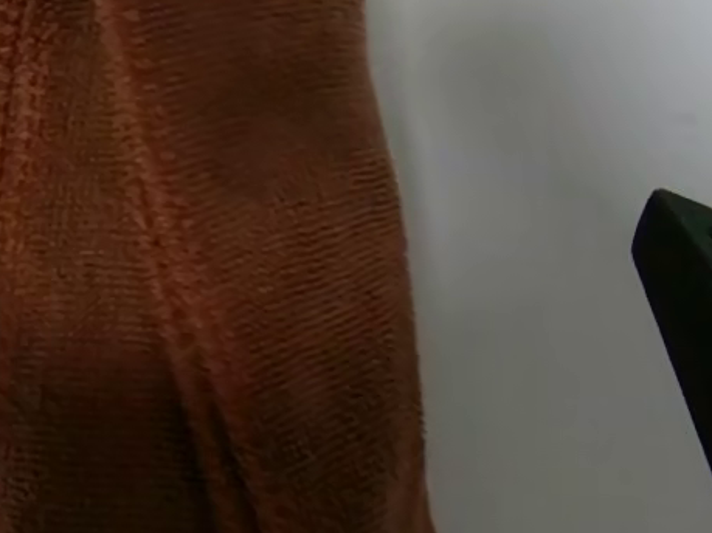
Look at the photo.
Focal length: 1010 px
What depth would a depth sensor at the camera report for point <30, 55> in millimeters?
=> 130
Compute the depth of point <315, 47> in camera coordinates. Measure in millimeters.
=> 156
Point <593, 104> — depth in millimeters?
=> 239
